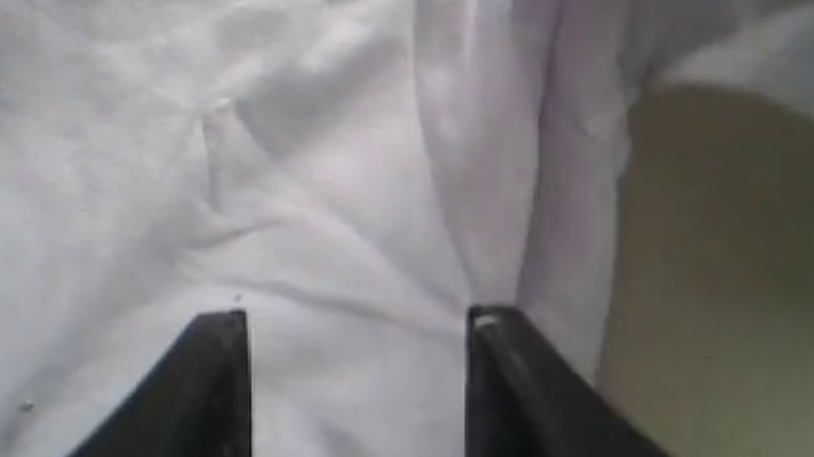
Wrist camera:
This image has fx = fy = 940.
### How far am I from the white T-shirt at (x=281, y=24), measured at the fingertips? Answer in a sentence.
It measures 16.3 cm.

